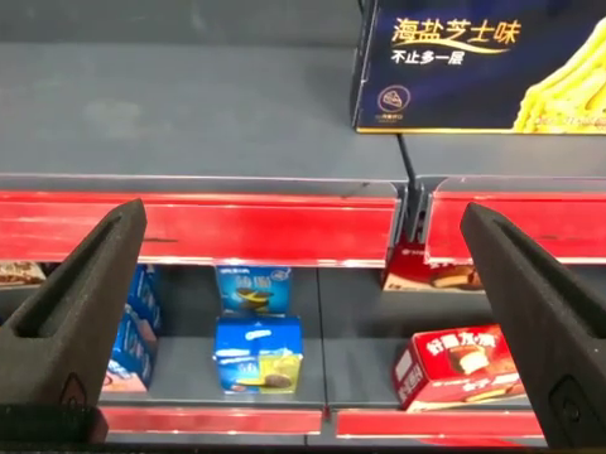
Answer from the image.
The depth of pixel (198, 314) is 22.9 inches.
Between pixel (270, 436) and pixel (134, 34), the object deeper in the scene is pixel (270, 436).
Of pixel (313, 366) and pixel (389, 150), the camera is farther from pixel (313, 366).
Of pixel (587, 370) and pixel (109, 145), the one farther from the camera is pixel (109, 145).
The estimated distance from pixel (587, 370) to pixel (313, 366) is 20.2 inches.
